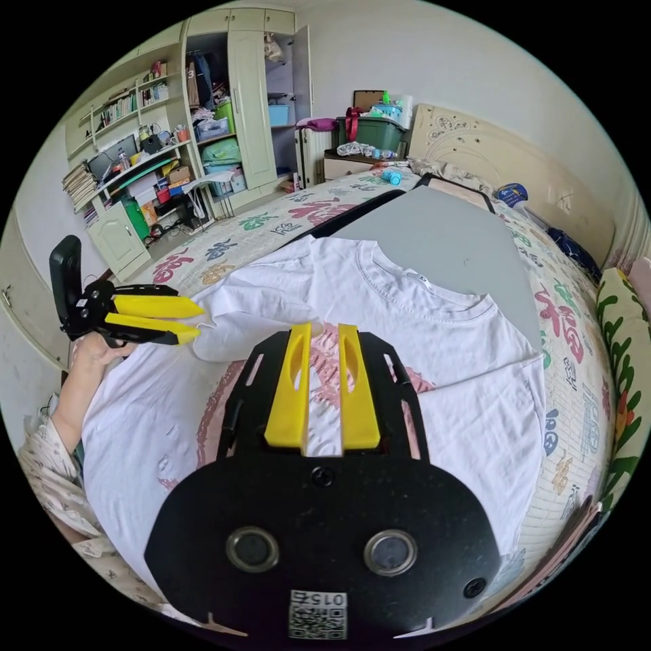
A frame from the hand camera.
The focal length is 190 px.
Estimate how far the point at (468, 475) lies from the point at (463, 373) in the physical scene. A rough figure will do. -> Roughly 122mm
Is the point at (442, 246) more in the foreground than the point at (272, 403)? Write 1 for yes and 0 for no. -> 0
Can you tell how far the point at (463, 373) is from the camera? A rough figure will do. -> Roughly 198mm
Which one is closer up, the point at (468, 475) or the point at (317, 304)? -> The point at (468, 475)
